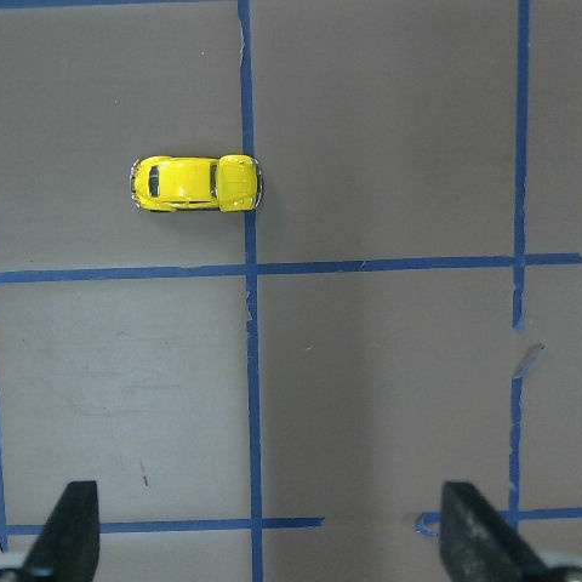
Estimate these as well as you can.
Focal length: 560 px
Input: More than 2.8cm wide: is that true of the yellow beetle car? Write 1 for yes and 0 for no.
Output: 1
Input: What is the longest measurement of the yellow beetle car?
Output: 11.4cm.
